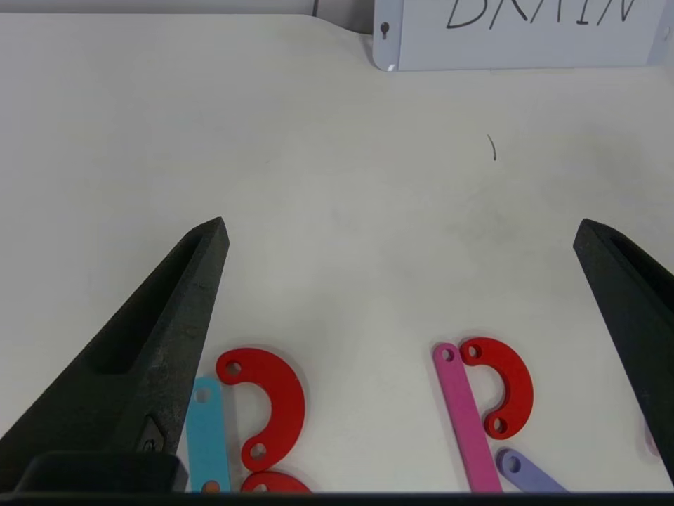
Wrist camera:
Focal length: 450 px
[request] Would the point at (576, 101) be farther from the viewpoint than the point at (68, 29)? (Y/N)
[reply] Y
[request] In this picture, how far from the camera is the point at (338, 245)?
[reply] Maybe 32.9 cm.
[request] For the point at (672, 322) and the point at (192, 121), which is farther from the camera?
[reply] The point at (192, 121) is the farther one.
